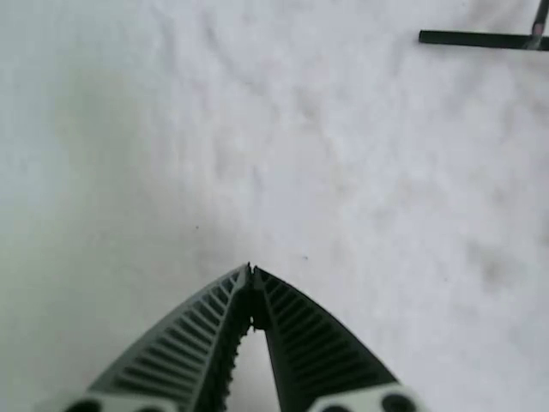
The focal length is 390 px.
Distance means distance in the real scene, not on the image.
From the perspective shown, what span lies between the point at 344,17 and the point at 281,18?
2.6cm

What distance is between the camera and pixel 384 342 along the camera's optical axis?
15.0 centimetres

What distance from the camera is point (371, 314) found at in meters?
0.15

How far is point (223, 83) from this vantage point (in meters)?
0.17

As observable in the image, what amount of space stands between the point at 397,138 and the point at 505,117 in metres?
0.04

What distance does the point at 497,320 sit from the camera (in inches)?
5.51

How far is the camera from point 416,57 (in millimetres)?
148

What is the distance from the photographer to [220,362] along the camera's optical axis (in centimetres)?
9.0

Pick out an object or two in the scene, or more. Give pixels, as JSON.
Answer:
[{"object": "black cord", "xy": [480, 39]}]

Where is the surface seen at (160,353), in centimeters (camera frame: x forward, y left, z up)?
(8.8, 2.6, -3.3)

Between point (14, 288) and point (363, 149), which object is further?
point (14, 288)

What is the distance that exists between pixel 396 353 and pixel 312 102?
0.341 feet

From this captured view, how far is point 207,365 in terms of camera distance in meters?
0.09

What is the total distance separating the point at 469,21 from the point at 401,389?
132 mm

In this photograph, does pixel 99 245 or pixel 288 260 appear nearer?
pixel 288 260

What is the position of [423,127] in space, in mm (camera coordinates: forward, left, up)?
(147, -55, 30)

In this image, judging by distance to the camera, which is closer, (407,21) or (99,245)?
(407,21)

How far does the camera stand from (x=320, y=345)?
0.09 m
